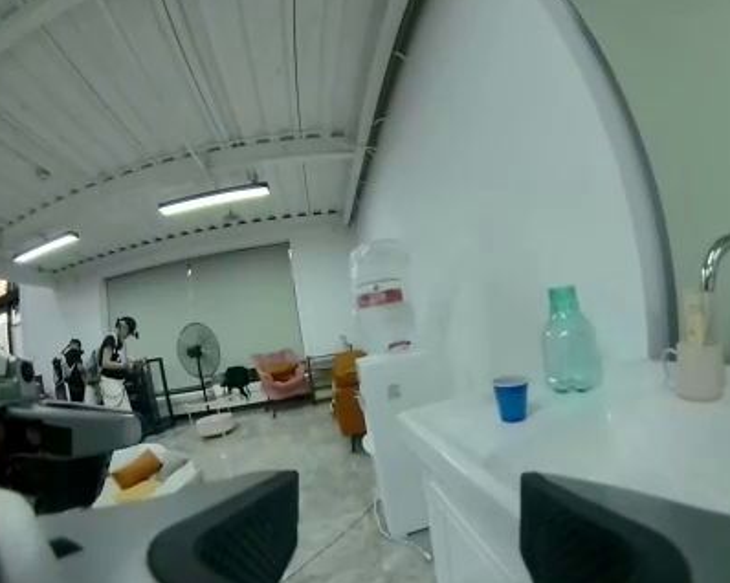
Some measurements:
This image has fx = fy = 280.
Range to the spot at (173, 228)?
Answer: Looks like 396.2 cm.
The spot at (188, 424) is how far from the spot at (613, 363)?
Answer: About 463.8 cm apart.
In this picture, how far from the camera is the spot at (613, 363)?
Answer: That's 48.9 cm.
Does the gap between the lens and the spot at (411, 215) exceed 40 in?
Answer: Yes.
